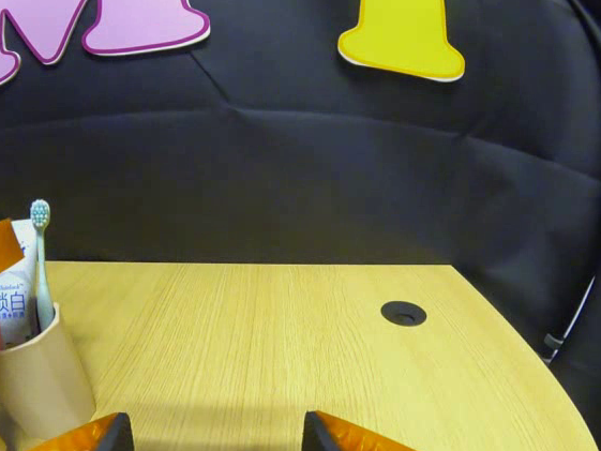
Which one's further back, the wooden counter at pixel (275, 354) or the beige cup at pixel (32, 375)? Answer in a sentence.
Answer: Measured from the camera, the farther of the wooden counter at pixel (275, 354) and the beige cup at pixel (32, 375) is the wooden counter.
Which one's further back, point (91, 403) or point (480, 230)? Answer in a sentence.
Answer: Measured from the camera, the farther of point (91, 403) and point (480, 230) is point (480, 230).
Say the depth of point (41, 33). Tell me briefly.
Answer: The distance between the lens and point (41, 33) is 28.2 cm.
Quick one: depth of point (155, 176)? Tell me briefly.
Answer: The photo places point (155, 176) at a depth of 42.1 cm.
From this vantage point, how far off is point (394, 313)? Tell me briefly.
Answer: The camera is separated from point (394, 313) by 40.5 cm.
